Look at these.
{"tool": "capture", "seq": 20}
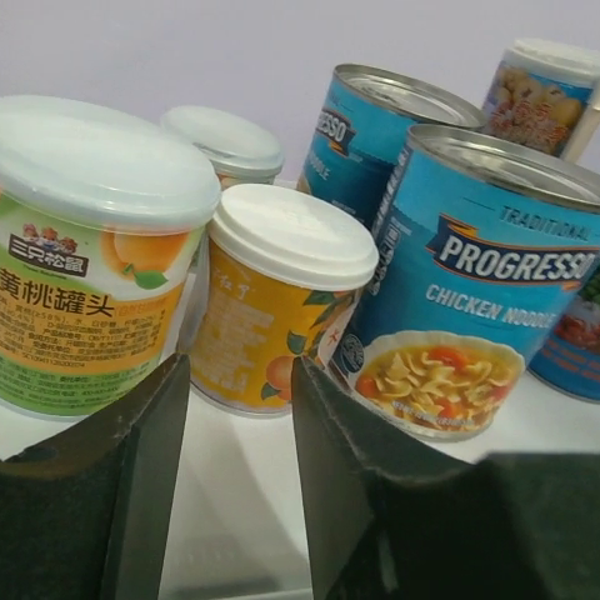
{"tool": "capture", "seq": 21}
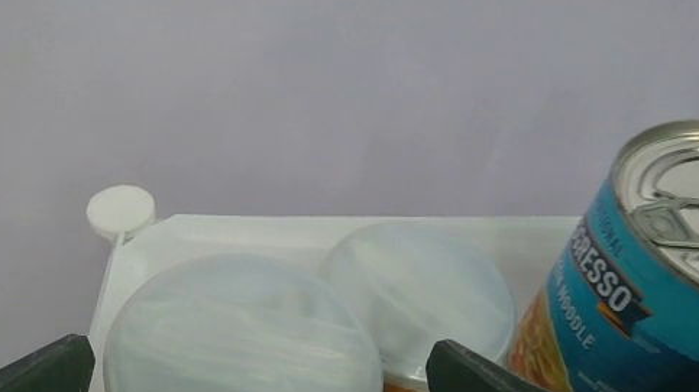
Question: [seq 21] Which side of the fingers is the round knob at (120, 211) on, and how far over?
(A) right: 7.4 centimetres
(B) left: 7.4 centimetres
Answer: B

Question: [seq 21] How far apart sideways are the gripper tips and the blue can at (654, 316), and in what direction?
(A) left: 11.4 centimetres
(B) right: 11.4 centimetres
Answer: B

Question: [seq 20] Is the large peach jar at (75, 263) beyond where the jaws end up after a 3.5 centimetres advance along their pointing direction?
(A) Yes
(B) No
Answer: B

